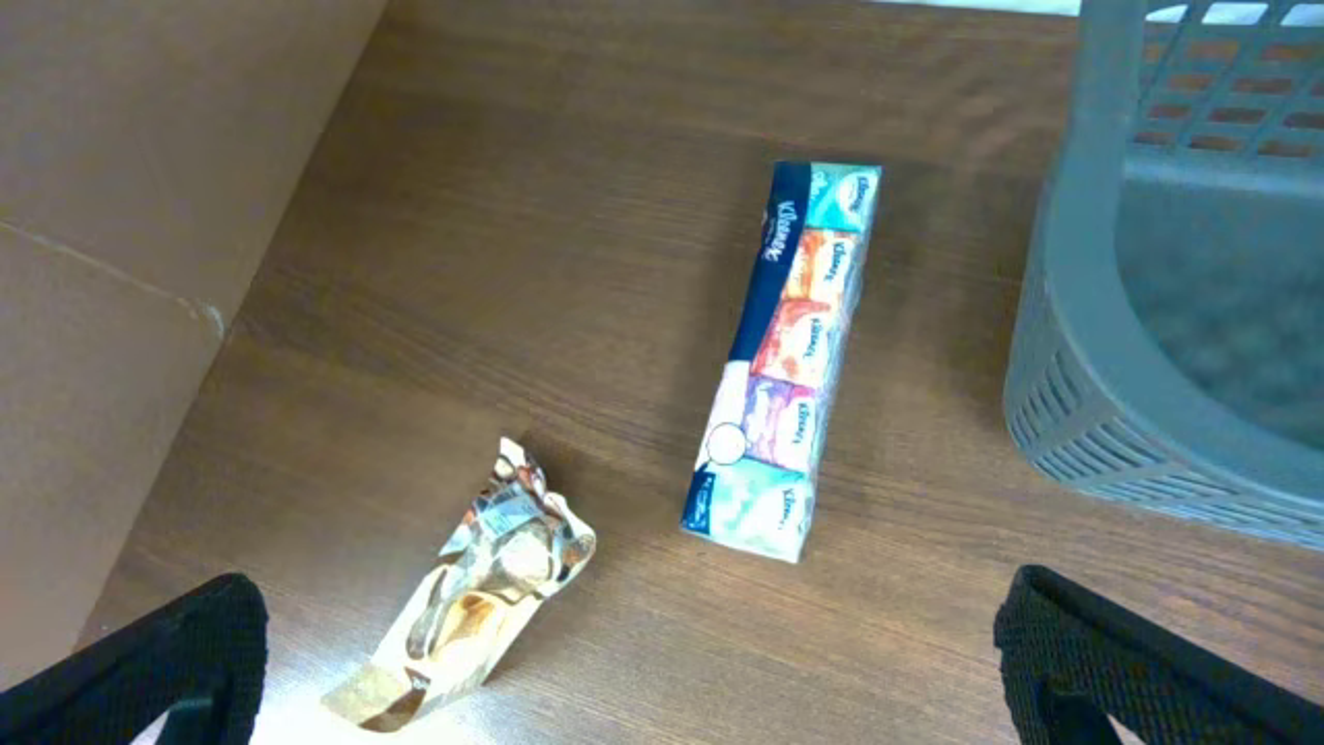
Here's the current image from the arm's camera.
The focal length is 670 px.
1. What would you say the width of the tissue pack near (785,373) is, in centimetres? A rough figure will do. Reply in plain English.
Edge to edge, the tissue pack near (785,373) spans 7 cm.
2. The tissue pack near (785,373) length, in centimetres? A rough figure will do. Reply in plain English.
Measured end to end, the tissue pack near (785,373) is approximately 27 cm.
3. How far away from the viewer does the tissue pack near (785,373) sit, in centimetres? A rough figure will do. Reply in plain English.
The tissue pack near (785,373) is at a depth of 43 cm.
